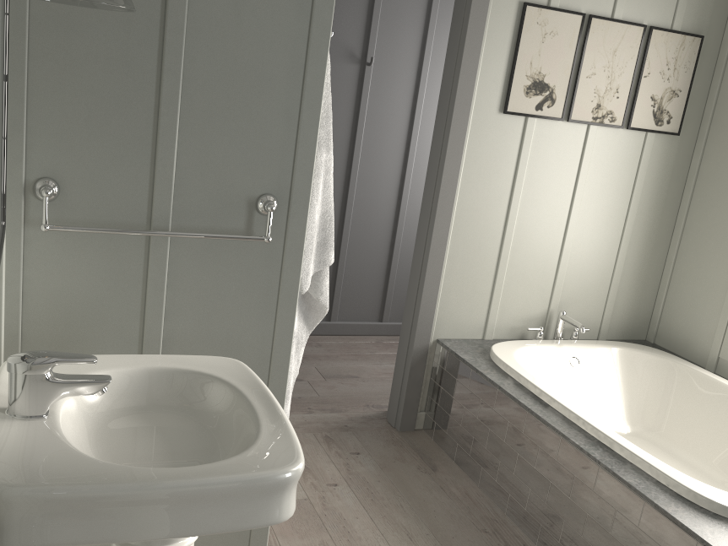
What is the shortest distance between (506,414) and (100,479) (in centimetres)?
210

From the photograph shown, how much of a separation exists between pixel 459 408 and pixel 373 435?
1.44ft

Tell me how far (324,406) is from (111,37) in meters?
2.38

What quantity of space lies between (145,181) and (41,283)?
0.36 meters

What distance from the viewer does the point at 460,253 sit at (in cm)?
344

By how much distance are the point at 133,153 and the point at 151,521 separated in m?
0.94

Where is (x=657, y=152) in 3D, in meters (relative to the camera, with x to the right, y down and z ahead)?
(1.41, -0.58, 3.71)

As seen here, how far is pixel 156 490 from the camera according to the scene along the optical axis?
117 cm

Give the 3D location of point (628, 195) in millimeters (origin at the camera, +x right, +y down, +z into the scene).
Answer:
(1277, -375, 3711)

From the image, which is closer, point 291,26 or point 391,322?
point 291,26

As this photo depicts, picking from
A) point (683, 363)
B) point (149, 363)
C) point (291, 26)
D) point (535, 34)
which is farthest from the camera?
point (683, 363)

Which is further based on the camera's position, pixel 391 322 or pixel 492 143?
pixel 391 322

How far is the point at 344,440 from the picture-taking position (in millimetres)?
3377

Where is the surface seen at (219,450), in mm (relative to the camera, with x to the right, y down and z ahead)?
(-288, 352, 1462)

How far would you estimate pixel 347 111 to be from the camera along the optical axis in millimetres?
4421

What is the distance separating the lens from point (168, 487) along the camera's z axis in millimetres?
1177

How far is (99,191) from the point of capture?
1.78 m

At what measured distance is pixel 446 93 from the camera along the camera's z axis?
128 inches

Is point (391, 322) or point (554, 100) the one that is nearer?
point (554, 100)

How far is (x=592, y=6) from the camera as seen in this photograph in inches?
132

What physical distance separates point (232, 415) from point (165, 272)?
20.1 inches

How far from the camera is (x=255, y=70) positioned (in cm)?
185

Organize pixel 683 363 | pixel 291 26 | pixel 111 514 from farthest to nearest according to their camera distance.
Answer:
pixel 683 363
pixel 291 26
pixel 111 514
